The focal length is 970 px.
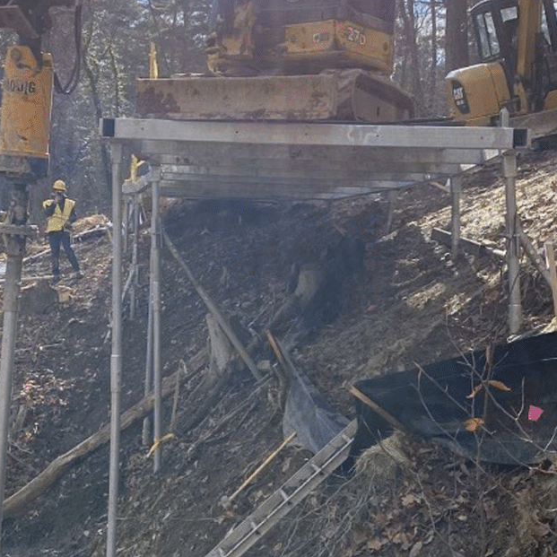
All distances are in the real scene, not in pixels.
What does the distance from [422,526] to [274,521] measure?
1.17m

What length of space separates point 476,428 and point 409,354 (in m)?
2.19

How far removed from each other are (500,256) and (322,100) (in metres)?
2.48

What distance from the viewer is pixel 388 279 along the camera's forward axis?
10.1 metres

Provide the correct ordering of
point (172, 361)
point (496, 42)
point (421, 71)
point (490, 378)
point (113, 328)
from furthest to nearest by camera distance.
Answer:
point (421, 71), point (496, 42), point (172, 361), point (113, 328), point (490, 378)

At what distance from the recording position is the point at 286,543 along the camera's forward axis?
673cm

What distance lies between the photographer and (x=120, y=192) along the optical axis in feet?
24.4

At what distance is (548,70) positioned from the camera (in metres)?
14.6

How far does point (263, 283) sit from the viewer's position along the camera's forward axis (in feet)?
39.8

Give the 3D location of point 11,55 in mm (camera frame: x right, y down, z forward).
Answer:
(-1870, -1564, 6611)

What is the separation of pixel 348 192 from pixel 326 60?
3.03 meters

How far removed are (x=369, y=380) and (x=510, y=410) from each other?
35.6 inches

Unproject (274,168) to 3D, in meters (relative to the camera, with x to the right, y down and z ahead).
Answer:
(-0.04, -1.07, 9.35)

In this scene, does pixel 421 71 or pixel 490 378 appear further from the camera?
pixel 421 71

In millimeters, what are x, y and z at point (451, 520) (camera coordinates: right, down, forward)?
(1025, 1439, 5896)

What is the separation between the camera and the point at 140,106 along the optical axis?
8.26m

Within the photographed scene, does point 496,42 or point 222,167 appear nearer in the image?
point 222,167

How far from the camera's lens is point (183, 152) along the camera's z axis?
27.6 feet

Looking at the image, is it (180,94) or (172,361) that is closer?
(180,94)

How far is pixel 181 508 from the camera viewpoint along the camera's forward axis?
813cm

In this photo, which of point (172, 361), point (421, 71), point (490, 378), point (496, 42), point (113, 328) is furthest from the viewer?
point (421, 71)

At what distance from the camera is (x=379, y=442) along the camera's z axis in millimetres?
6516

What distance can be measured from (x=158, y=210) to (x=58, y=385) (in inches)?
165
